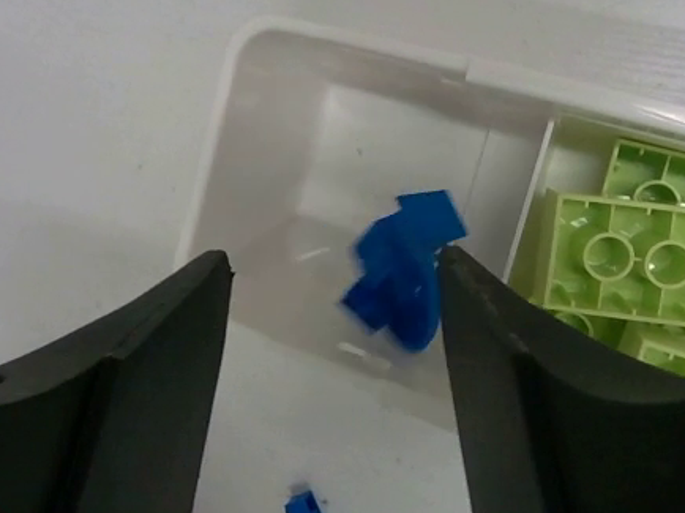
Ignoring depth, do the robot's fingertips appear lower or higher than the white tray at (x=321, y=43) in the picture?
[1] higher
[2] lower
[2]

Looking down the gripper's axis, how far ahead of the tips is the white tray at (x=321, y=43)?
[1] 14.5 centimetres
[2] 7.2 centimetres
[2]

